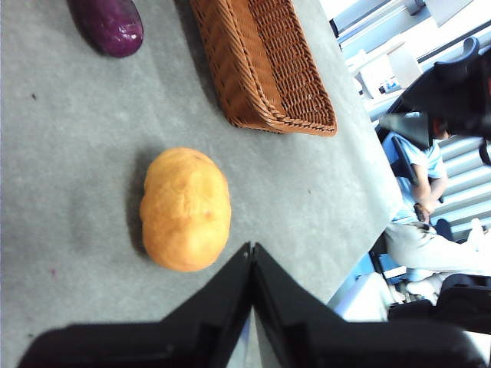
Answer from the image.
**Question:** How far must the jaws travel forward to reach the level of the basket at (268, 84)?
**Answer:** 39 cm.

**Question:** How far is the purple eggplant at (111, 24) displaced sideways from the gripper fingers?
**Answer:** For the purple eggplant at (111, 24): 10 cm to the left.

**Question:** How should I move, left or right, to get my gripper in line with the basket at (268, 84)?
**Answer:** right

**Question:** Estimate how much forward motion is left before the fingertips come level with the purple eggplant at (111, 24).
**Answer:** Approx. 16 cm.

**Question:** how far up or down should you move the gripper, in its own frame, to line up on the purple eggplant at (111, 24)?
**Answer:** For the arm to point straight at the purple eggplant at (111, 24), its up/down shift in the gripper's frame is 9 cm up.

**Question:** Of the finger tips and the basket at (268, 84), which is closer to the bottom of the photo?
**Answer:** The finger tips are nearer the bottom of the photo than the basket at (268, 84).

